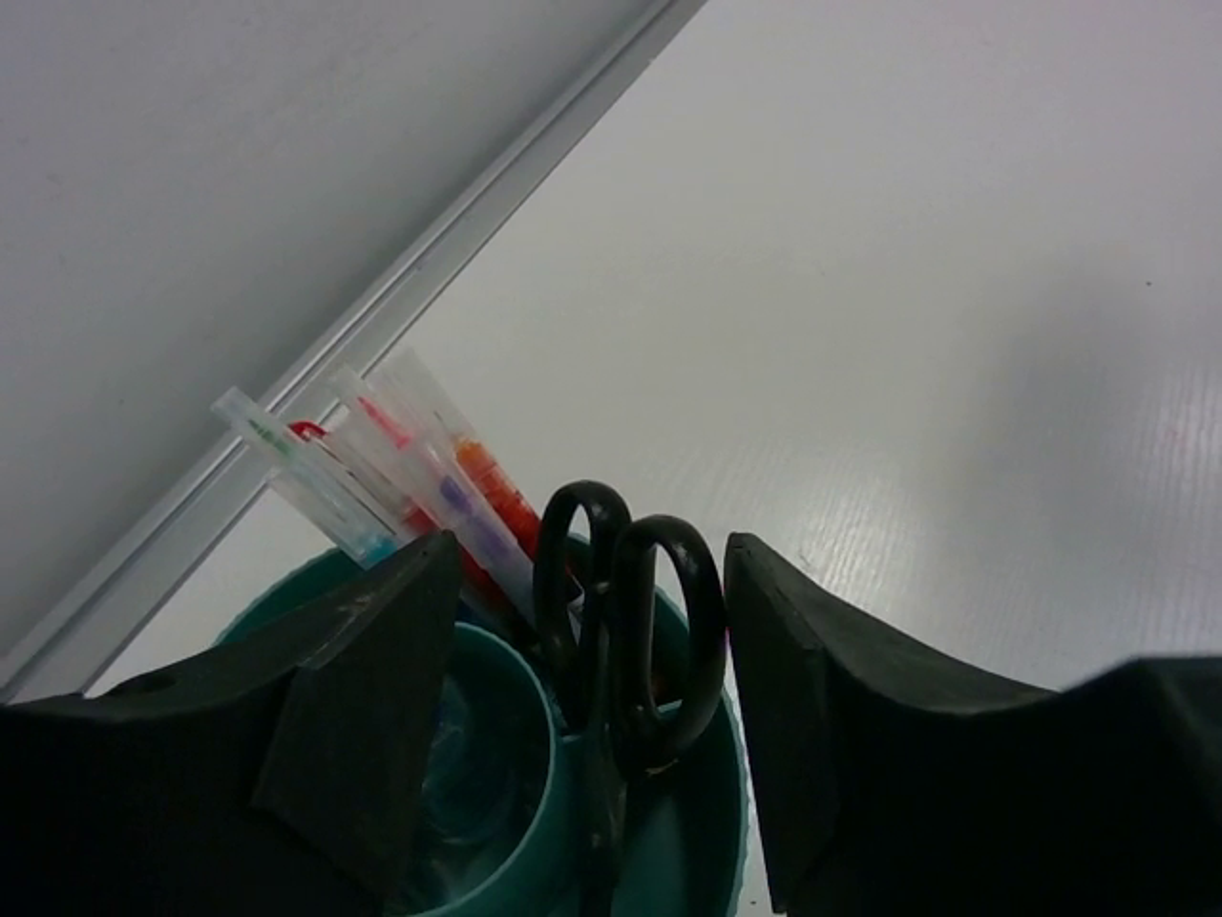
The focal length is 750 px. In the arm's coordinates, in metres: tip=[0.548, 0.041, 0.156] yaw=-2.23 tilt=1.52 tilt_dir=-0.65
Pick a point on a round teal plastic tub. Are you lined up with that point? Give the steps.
Round teal plastic tub: pixel (701, 826)
Spot straight below the gripper: (590, 571)
Offset right in the image ≈ 0.023 m
Offset up in the image ≈ -0.038 m
Image right, in the arm's axes = (cos(yaw), sin(yaw)) = (cos(-2.23), sin(-2.23)) = (-0.612, -0.790)
Image up, in the arm's axes = (-sin(yaw), cos(yaw)) = (0.790, -0.612)
Move = offset right × image right + offset up × image up = 0.023 × (-0.612, -0.790) + (-0.038) × (0.790, -0.612) = (-0.044, 0.005) m
Goal = tip + move = (0.548, 0.041) + (-0.044, 0.005) = (0.504, 0.046) m
Length of the move = √((-0.044)² + 0.005²) = 0.044 m
Lined up (within 0.02 m)? 0.044 ≥ 0.02, so no
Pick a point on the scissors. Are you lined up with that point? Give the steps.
Scissors: pixel (600, 669)
Spot straight below the gripper: (590, 571)
Offset right in the image ≈ 0.001 m
Offset up in the image ≈ -0.014 m
Image right, in the arm's axes = (cos(yaw), sin(yaw)) = (cos(-2.23), sin(-2.23)) = (-0.612, -0.790)
Image up, in the arm's axes = (-sin(yaw), cos(yaw)) = (0.790, -0.612)
Move = offset right × image right + offset up × image up = 0.001 × (-0.612, -0.790) + (-0.014) × (0.790, -0.612) = (-0.012, 0.008) m
Goal = tip + move = (0.548, 0.041) + (-0.012, 0.008) = (0.536, 0.049) m
Length of the move = √((-0.012)² + 0.008²) = 0.014 m
Lined up (within 0.02 m)? 0.014 < 0.02, so yes
